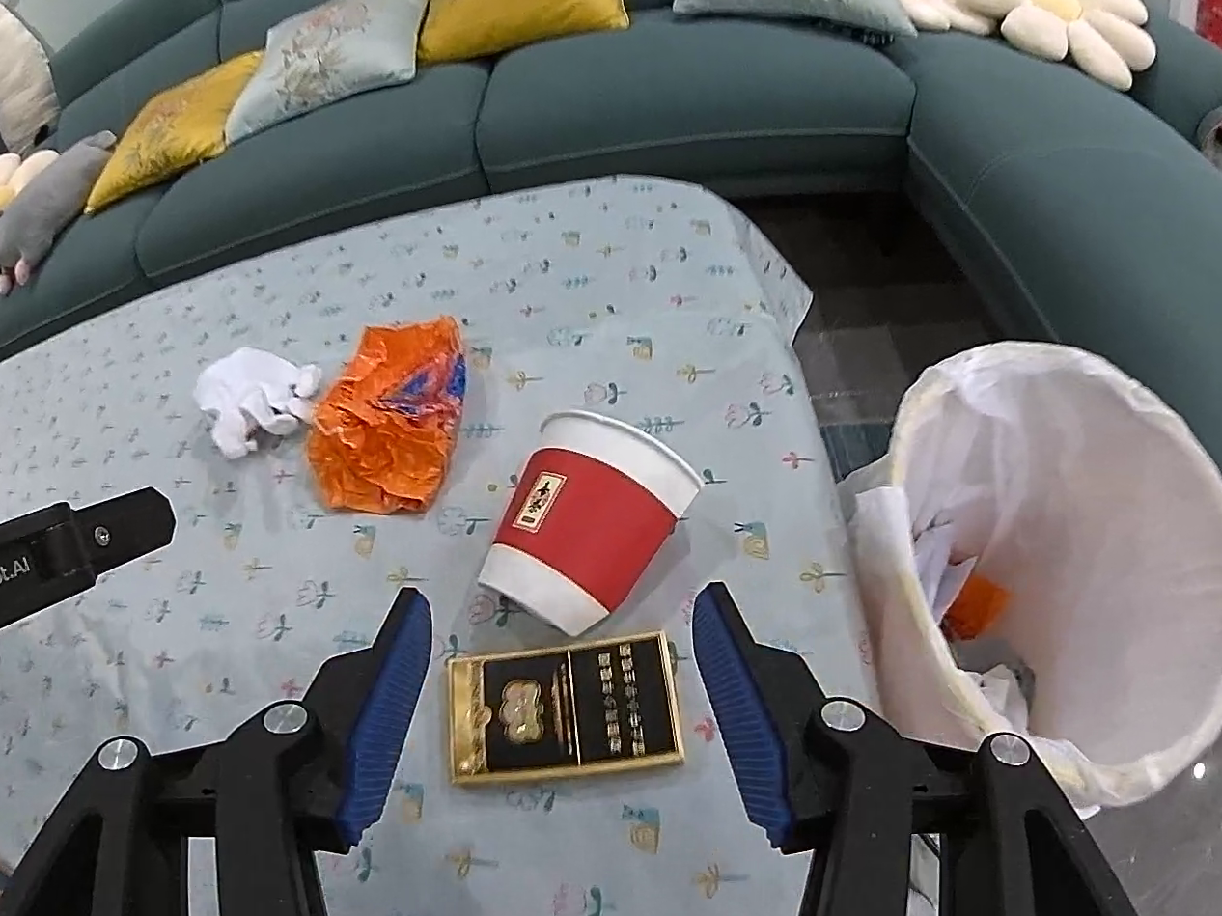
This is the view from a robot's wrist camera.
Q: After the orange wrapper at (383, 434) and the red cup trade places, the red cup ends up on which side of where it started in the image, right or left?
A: Left.
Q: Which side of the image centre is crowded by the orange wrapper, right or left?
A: Left.
